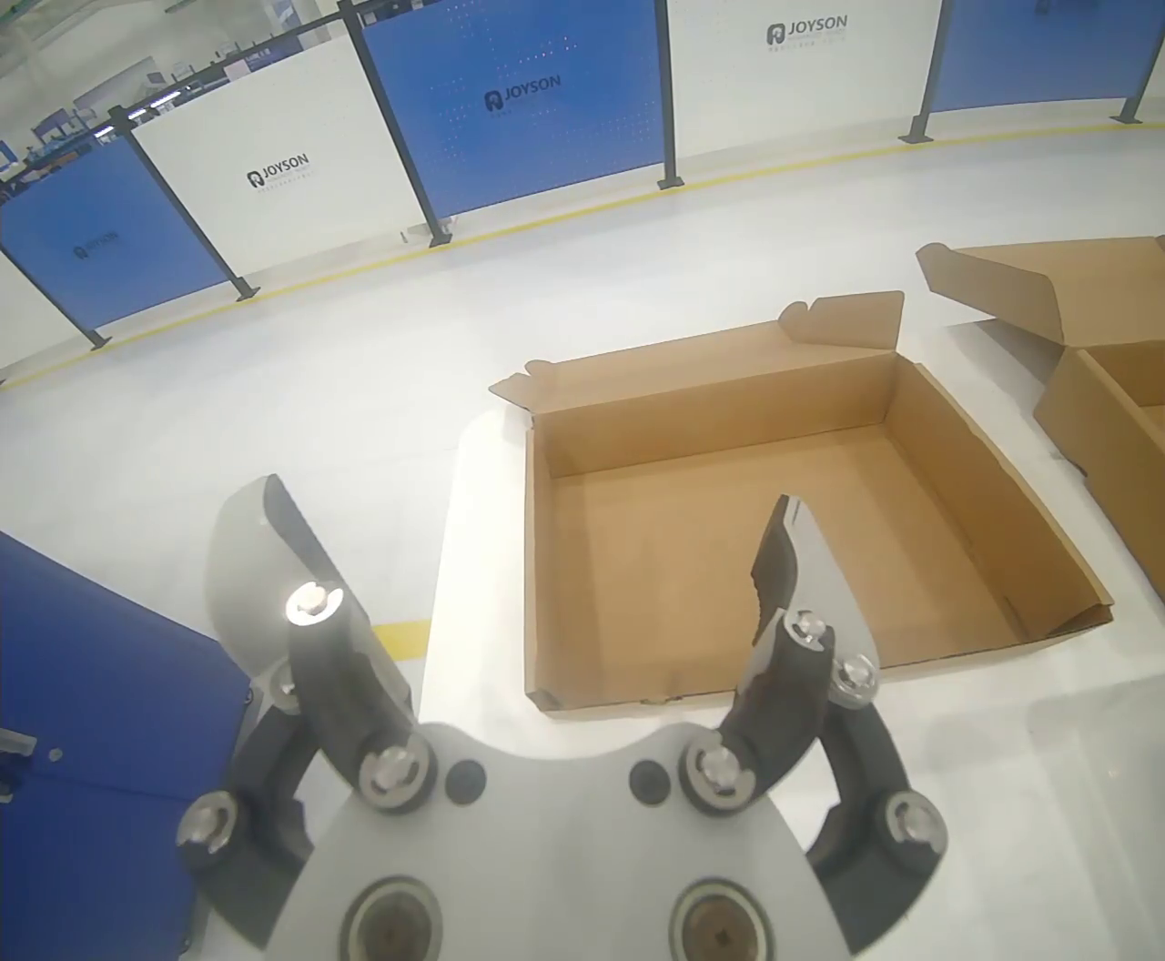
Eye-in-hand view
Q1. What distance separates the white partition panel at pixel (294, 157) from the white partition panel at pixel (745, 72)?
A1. The distance separating the white partition panel at pixel (294, 157) and the white partition panel at pixel (745, 72) is roughly 261.1cm.

